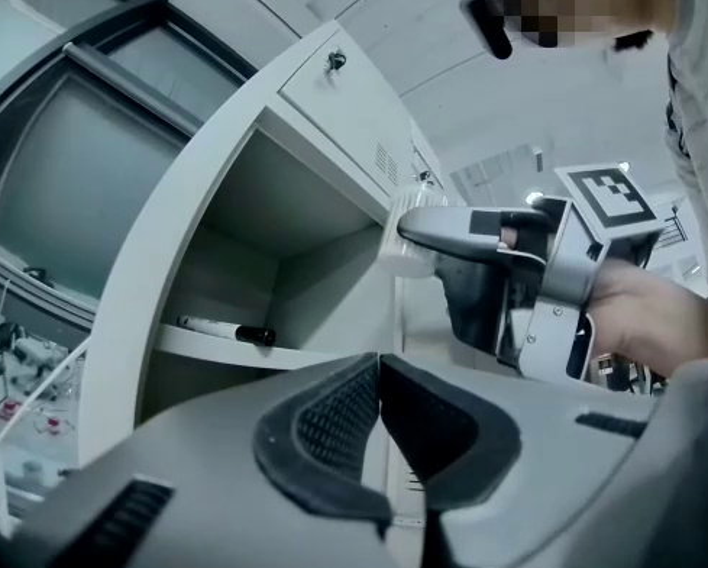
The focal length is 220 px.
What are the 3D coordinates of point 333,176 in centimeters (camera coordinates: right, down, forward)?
(-2.8, -13.6, 25.7)

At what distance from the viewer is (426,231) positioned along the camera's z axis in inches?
5.70

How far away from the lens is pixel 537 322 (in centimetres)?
10.0

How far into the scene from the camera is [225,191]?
340 millimetres

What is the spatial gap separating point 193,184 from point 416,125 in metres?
0.686

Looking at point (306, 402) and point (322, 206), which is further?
point (322, 206)

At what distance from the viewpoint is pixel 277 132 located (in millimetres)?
199

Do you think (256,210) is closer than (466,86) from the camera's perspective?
Yes

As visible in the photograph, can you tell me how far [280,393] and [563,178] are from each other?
195mm

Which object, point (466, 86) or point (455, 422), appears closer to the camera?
point (455, 422)

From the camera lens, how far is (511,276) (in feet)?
0.426

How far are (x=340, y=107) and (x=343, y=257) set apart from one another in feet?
0.879

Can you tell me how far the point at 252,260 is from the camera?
1.835 feet

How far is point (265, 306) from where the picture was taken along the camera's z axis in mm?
574

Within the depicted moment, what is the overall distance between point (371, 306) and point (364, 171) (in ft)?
0.674

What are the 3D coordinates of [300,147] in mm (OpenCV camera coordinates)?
(-65, -153, 218)

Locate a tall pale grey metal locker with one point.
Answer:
(165,261)

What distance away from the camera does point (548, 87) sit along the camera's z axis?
84.1cm
